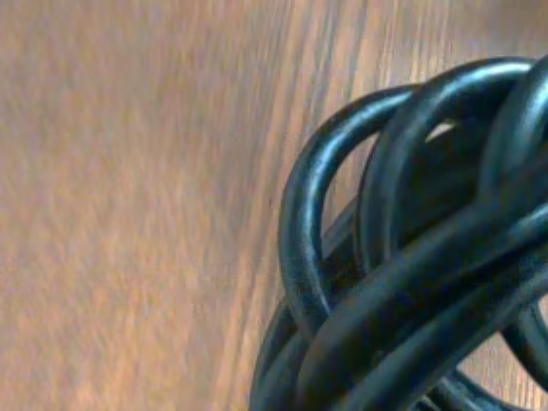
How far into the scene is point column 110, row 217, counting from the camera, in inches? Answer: About 9.1in from the camera.
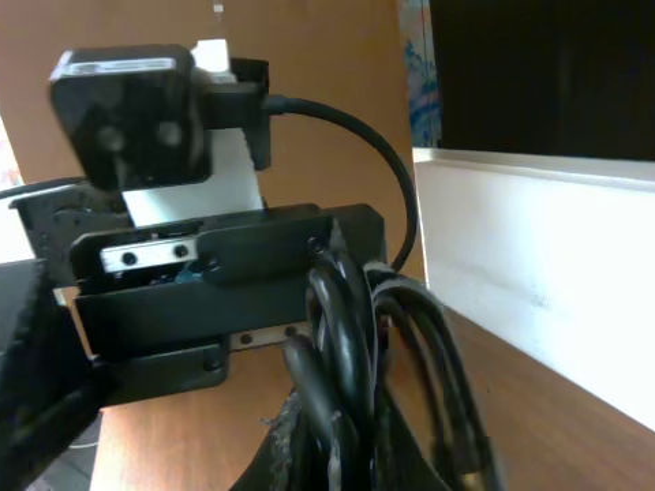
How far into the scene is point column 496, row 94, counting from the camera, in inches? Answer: About 41.3in from the camera.
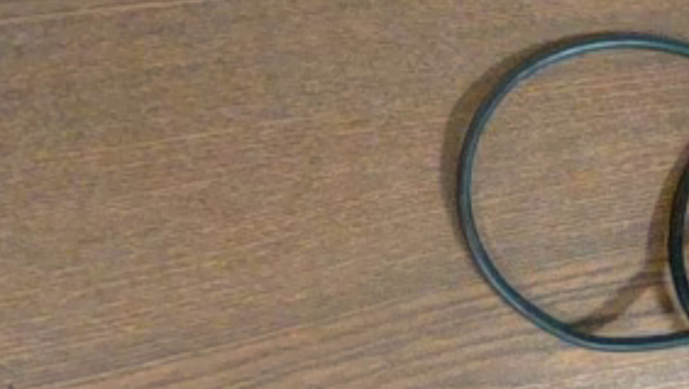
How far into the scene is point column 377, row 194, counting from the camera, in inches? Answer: About 12.4in from the camera.
